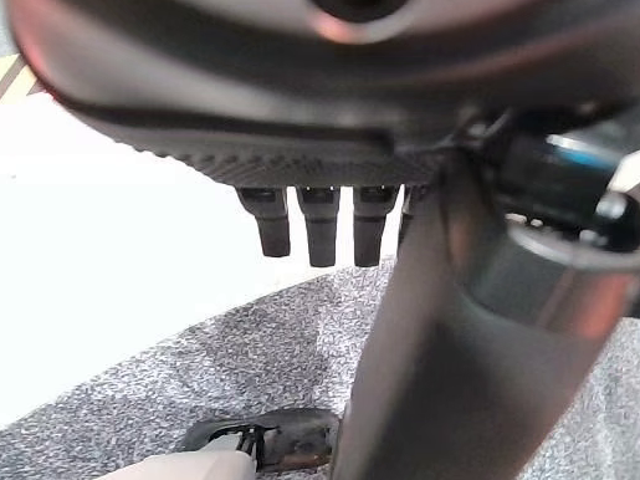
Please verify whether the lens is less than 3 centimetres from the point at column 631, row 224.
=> Nope
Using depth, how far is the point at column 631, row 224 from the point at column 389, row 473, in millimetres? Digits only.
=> 56
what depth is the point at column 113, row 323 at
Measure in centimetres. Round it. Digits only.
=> 47
